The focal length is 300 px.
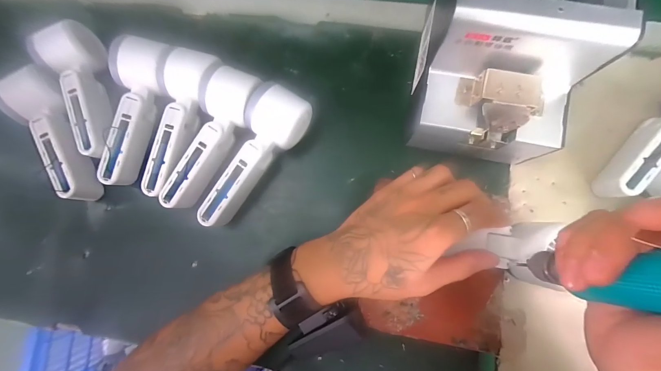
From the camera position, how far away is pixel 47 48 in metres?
0.32

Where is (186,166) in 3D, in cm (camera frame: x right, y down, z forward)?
(-15.3, -2.0, 31.4)

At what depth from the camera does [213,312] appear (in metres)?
0.25

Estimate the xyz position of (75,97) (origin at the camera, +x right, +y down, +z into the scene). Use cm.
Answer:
(-27.4, -9.4, 31.9)

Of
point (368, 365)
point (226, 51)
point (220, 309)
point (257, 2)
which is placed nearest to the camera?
point (220, 309)

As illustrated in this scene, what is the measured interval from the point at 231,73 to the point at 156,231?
227mm

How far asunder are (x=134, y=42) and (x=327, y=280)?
12.64 inches

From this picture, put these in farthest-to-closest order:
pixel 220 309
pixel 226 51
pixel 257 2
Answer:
pixel 257 2 > pixel 226 51 > pixel 220 309

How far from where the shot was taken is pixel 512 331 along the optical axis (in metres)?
0.30

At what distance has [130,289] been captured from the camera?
0.35m

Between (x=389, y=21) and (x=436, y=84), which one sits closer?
(x=436, y=84)

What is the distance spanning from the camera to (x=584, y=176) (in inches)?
12.52

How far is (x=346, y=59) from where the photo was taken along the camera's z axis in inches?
13.84

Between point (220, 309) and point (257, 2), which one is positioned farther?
point (257, 2)

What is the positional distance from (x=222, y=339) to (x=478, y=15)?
0.32m

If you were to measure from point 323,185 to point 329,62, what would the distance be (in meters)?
0.15

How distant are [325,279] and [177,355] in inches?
5.53

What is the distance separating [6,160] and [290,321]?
0.50 metres

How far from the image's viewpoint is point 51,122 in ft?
1.04

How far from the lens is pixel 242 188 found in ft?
1.03

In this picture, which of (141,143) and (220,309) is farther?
(141,143)

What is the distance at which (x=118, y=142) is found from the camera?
0.31m

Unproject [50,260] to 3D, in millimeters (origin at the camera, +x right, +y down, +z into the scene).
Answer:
(-320, 86, 340)
